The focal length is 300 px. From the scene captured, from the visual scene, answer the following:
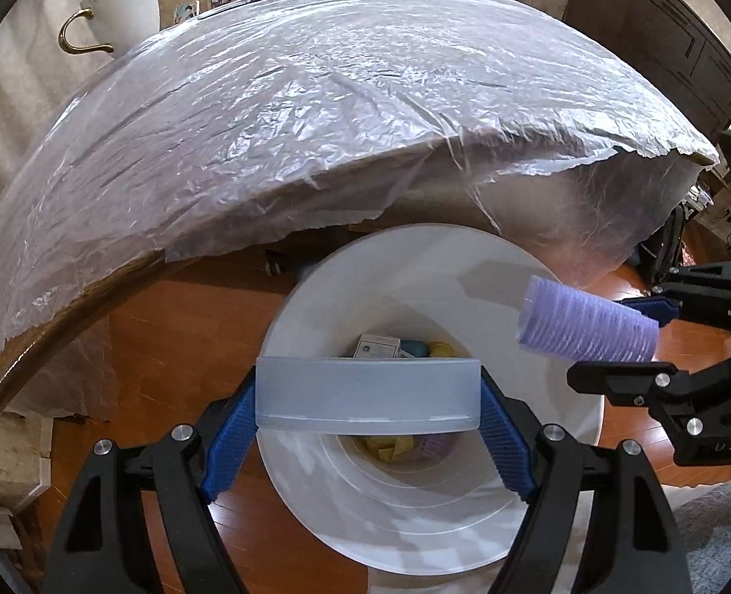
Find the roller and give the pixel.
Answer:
(585, 327)

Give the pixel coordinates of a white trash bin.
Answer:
(309,507)

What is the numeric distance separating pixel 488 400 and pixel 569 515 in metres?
0.05

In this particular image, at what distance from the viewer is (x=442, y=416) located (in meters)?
0.10

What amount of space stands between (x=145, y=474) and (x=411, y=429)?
0.277ft

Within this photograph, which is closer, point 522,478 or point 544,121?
point 522,478

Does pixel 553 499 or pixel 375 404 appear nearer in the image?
pixel 553 499

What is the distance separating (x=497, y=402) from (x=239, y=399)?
84mm

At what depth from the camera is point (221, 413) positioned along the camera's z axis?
8.0 cm

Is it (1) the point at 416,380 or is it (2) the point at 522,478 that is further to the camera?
(1) the point at 416,380

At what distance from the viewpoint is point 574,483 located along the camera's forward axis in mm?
46

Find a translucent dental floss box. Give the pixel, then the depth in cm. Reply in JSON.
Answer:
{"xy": [367, 393], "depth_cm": 9.9}

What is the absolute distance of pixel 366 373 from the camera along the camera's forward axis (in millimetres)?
101

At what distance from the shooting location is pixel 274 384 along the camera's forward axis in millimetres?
100

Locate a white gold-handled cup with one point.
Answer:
(117,8)

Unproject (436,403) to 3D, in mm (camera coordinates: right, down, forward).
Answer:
(24, 37, 97)

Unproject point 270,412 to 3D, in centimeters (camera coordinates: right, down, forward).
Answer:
(-3.4, 4.1, 9.7)

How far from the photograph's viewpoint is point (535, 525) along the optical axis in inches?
1.52

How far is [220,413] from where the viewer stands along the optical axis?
0.08 m

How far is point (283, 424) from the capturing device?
97 mm

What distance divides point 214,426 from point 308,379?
0.121 ft
